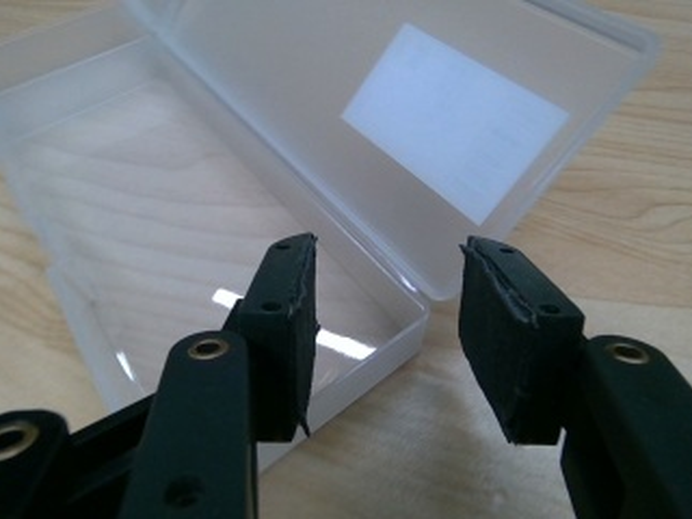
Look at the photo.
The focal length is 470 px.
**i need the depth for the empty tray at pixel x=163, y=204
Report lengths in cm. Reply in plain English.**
Approximately 16.2 centimeters.

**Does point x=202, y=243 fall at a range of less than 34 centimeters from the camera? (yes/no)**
Yes.

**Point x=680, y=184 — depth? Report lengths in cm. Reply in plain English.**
That's 15.4 centimeters.

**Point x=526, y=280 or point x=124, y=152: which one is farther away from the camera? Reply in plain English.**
It's point x=124, y=152.

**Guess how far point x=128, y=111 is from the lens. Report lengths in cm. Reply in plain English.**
It's 19.6 centimeters away.

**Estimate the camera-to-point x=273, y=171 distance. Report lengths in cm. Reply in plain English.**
16.3 centimeters or so.

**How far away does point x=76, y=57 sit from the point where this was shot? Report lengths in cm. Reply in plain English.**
I'd estimate 21.4 centimeters.

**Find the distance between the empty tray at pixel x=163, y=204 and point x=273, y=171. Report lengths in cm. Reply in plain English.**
4.0 centimeters

